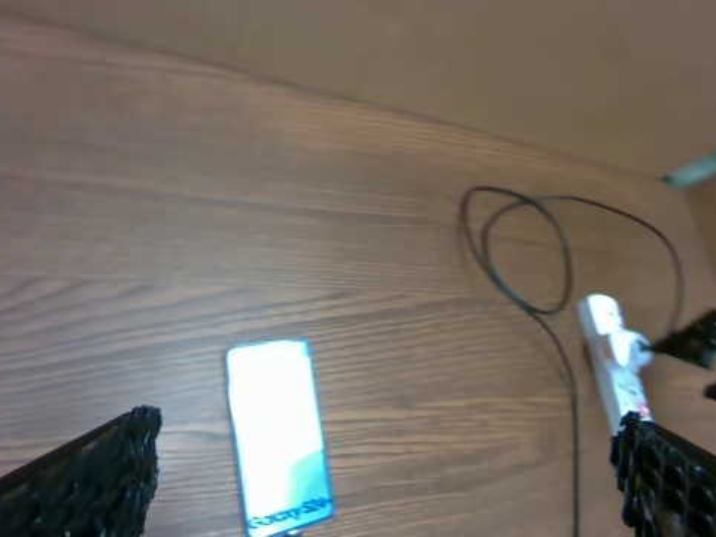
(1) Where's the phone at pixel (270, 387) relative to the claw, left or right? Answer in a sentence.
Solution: Horizontally, the phone at pixel (270, 387) is offset from the gripper to the left.
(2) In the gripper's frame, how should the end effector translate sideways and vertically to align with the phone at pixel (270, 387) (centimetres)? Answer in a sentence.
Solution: It's 11 cm left and 21 cm down in the gripper's frame.
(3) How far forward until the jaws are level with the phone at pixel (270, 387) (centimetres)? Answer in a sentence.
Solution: Projected onto the approach axis, the distance from the fingertips to the phone at pixel (270, 387) comes to 27 cm.
